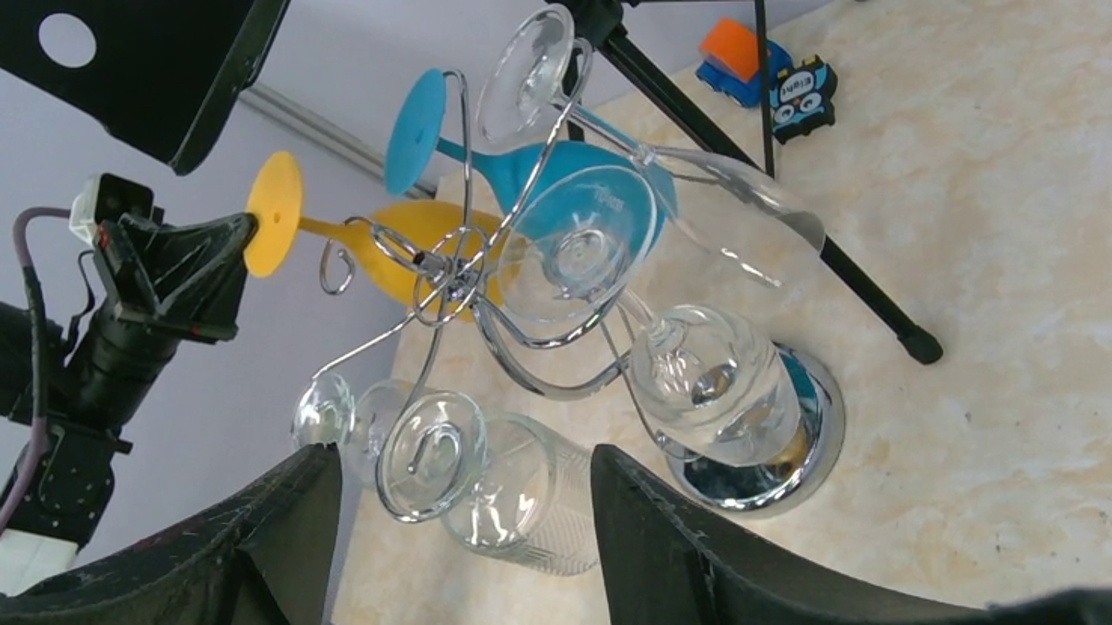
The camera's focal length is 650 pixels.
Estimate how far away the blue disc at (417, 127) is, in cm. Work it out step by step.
Real size ≈ 7.3 cm
Opposite edges: (395, 195), (437, 69)
Apparent size = √((437 − 395)² + (195 − 69)²) = 133 px
Depth = focal length × real size ÷ apparent size = 650 × 7.3 ÷ 133 = 35.7 cm
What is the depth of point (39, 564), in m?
0.432
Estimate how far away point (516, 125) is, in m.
0.302
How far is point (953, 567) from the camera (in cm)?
40.0
